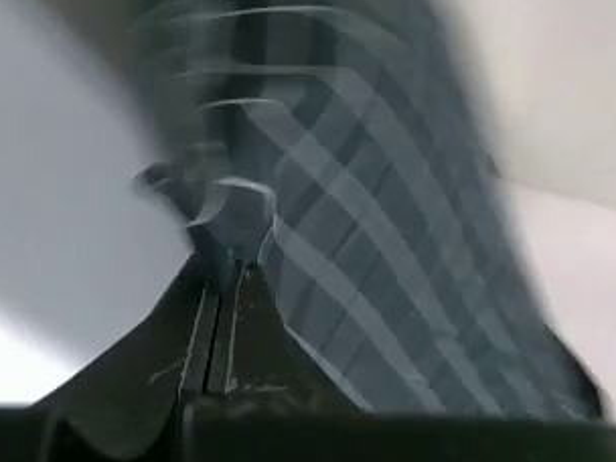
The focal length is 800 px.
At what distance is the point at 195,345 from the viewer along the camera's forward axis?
0.322 feet

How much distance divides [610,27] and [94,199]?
493mm

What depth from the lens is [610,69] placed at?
29.93 inches

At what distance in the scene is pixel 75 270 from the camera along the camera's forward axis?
1.383 ft

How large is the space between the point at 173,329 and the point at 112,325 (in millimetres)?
372

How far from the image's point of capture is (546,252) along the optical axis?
3.606ft

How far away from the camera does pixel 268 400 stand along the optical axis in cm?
8.1

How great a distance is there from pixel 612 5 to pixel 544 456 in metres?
0.705

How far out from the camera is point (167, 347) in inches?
3.81

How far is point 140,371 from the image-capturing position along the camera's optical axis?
89 millimetres

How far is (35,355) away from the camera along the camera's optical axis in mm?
412

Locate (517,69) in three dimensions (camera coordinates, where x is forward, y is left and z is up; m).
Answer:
(0.832, -0.216, 0.167)

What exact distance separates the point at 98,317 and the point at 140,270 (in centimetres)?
3.9

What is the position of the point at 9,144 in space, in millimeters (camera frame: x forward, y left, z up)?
(358, 138, 40)

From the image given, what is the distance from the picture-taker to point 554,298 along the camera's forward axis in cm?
107.4

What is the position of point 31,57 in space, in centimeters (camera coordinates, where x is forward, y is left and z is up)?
(35.4, 12.7, 8.0)
